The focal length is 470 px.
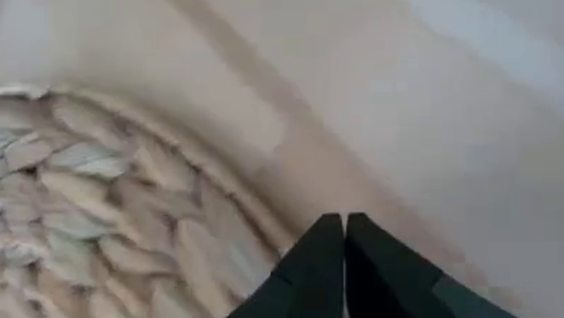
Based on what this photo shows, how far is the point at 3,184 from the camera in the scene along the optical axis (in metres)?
0.19

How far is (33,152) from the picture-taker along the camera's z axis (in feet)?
0.58

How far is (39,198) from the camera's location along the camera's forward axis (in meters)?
0.17

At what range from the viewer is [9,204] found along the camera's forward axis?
0.605 ft

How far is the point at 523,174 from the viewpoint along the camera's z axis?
3.98 inches

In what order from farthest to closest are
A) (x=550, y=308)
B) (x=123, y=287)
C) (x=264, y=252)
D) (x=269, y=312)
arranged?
(x=123, y=287), (x=264, y=252), (x=550, y=308), (x=269, y=312)

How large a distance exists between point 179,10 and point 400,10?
2.92 inches

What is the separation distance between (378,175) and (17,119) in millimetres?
144

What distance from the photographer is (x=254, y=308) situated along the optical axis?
6.3 centimetres

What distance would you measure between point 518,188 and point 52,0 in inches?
7.18

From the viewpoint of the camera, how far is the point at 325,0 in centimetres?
12.5

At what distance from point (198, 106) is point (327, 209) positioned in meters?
0.05

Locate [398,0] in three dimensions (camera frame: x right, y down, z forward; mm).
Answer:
(29, -40, 115)

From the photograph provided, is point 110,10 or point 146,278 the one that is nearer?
point 146,278

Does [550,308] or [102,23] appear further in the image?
[102,23]

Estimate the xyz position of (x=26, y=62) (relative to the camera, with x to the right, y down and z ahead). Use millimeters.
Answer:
(-107, -41, 199)

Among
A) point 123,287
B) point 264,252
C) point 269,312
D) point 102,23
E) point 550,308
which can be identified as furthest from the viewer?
point 102,23

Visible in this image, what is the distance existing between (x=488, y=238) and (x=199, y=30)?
0.340ft

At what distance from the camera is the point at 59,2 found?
18.6 cm

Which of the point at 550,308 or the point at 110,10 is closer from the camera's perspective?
the point at 550,308

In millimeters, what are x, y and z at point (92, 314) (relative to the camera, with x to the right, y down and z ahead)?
(-64, 53, 161)

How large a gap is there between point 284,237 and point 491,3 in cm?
7.7

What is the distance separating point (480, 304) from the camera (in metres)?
0.06
